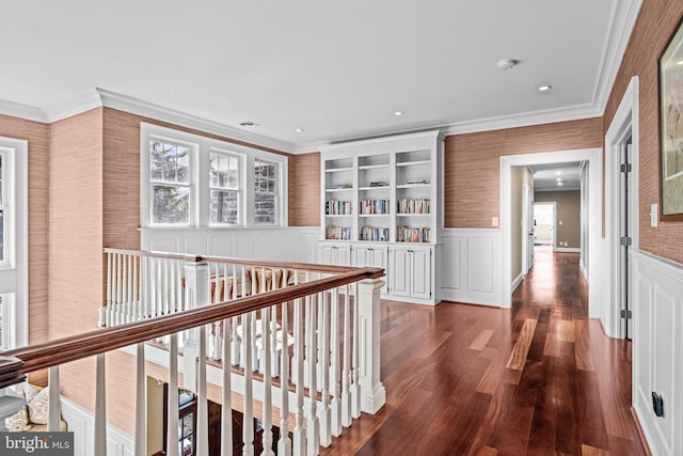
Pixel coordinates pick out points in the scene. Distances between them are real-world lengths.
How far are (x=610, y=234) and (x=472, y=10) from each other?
279 centimetres

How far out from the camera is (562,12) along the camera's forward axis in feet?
8.45

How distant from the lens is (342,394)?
2248 mm

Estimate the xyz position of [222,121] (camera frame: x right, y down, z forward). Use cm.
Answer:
(-167, -150, 530)

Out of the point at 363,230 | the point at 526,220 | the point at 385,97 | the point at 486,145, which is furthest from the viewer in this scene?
the point at 526,220

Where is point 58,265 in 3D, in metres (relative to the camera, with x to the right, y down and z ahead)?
(-3.49, 0.46, 4.66)

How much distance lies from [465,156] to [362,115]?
1.61 metres

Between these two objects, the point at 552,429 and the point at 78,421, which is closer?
the point at 552,429

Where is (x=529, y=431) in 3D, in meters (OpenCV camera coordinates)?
(1.06, 1.15, 2.13)

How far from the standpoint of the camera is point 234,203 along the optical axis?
5980 mm

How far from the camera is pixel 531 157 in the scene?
16.2ft

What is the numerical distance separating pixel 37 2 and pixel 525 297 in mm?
6376

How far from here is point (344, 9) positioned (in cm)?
254

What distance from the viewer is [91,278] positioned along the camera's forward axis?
4.29 meters

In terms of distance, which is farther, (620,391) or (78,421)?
(78,421)

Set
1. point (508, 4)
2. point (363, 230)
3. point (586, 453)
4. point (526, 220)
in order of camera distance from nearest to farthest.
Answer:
point (586, 453) < point (508, 4) < point (363, 230) < point (526, 220)

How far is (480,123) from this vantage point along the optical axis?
5.21 m

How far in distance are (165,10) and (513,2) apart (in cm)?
231

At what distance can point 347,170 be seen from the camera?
20.3 ft

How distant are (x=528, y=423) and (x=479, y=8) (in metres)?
2.64

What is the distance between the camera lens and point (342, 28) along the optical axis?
2791mm

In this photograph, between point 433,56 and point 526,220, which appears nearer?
point 433,56

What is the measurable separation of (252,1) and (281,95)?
5.88 ft
